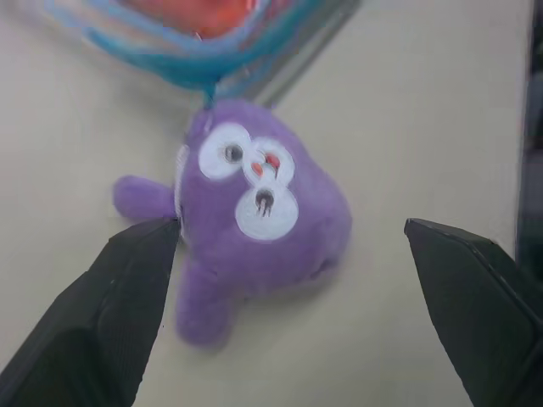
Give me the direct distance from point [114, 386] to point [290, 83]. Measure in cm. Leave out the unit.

18.2

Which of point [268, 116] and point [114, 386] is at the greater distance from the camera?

point [268, 116]

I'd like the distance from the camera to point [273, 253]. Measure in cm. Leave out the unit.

13.7

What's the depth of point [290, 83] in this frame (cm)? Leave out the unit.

20.3

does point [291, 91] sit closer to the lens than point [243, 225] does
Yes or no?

No.

